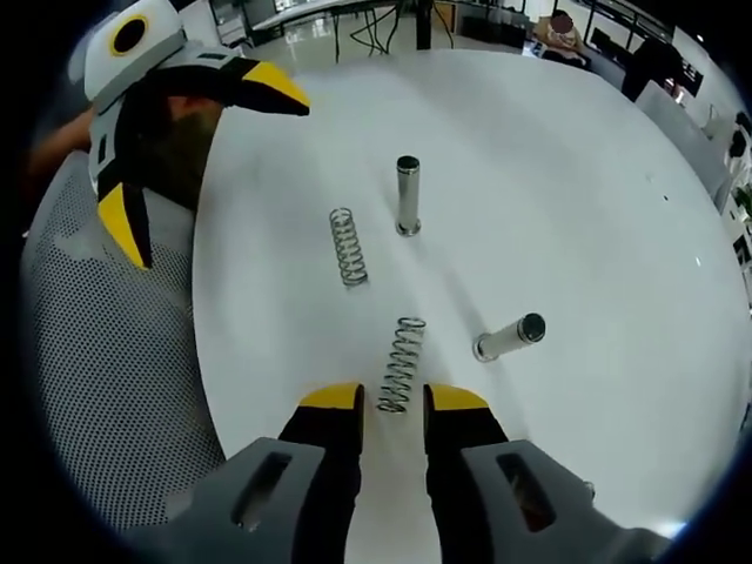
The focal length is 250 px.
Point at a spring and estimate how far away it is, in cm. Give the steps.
Position in the image: (401, 358)
Edge pixels: (388, 361), (418, 369)
Span in pixels = sqrt((418 - 388)^2 + (369 - 361)^2) = 31 px
Real span: about 1.7 cm
Depth = focal length * real span / span in pixels = 250 * 1.7 / 31 = 13.7 cm
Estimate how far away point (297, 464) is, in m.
0.05
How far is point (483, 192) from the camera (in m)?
0.17
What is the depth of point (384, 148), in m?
0.20
